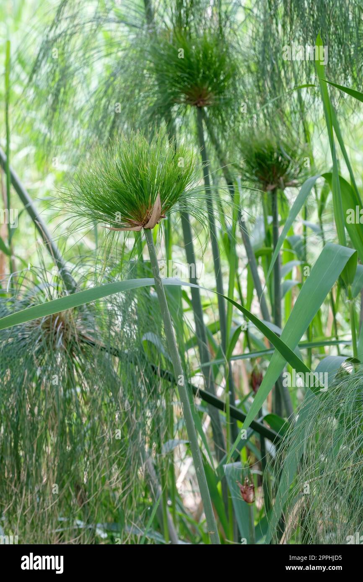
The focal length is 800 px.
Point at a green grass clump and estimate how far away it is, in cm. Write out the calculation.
Position in the image: (131, 181)
Edge pixels: (66, 204), (193, 159)
Apparent size = √((193 - 66)² + (204 - 159)²) = 135 px
Actual size ≈ 19.7 cm
Distance = focal length × actual size / apparent size = 800 × 19.7 / 135 = 116.7 cm
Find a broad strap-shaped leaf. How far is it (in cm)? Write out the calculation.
Position in the image: (333, 150)
Edge pixels: (319, 35), (343, 244)
Apparent size = √((343 - 319)² + (244 - 35)²) = 210 px
Actual size ≈ 35.5 cm
Distance = focal length × actual size / apparent size = 800 × 35.5 / 210 = 135.2 cm
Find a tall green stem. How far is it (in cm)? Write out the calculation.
Position in the image: (200, 327)
Edge pixels: (168, 117), (226, 501)
Apparent size = √((226 - 168)² + (501 - 117)²) = 388 px
Actual size ≈ 86.6 cm
Distance = focal length × actual size / apparent size = 800 × 86.6 / 388 = 178.6 cm
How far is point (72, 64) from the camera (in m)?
1.949
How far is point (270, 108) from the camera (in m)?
1.798
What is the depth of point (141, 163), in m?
1.138
